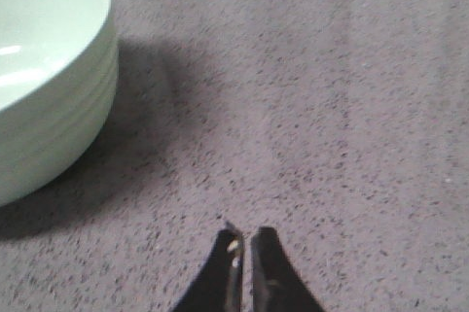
From the current fingertip position, the bowl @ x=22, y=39 is reached by moving 0.161 m left, 0.010 m up and 0.262 m forward.
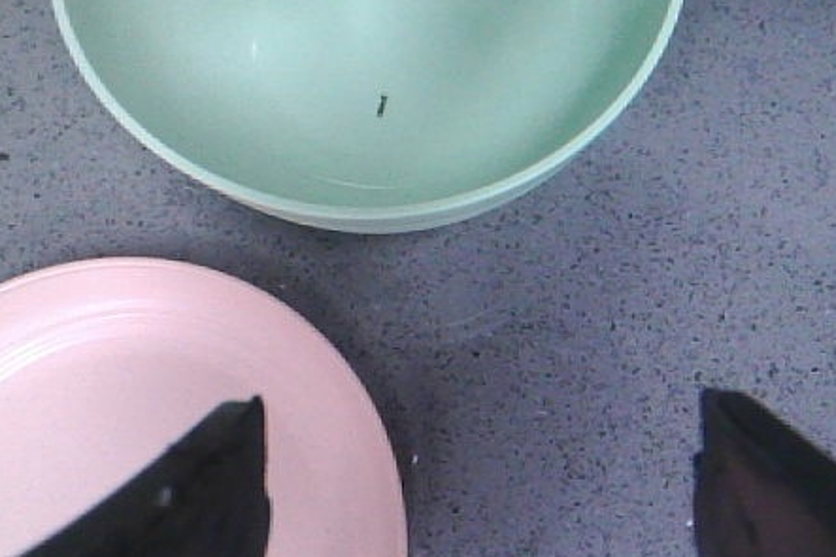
From the current fingertip position, the green bowl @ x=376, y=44 is reached by moving 0.037 m left, 0.016 m up and 0.271 m forward.
